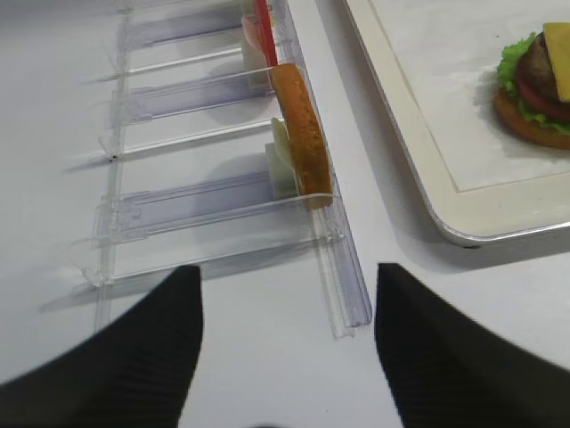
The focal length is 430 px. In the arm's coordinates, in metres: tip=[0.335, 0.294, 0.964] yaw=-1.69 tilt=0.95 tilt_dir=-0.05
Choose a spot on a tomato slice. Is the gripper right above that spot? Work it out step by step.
Tomato slice: at (536, 97)
Spot straight below the gripper: (311, 392)
Offset right in the picture ≈ 0.172 m
Offset up in the picture ≈ 0.189 m
Picture right, in the arm's axes = (cos(yaw), sin(yaw)) = (cos(-1.69), sin(-1.69)) = (-0.119, -0.993)
Picture up, in the arm's axes = (-sin(yaw), cos(yaw)) = (0.993, -0.119)
Move = offset right · picture right + offset up · picture up = 0.172 · (-0.119, -0.993) + 0.189 · (0.993, -0.119) = (0.167, -0.193) m
New position = tip + move = (0.335, 0.294) + (0.167, -0.193) = (0.502, 0.101) m
Length of the move = √(0.167² + (-0.193)²) = 0.255 m
Lined up (within 0.02 m)? 0.255 ≥ 0.02, so no
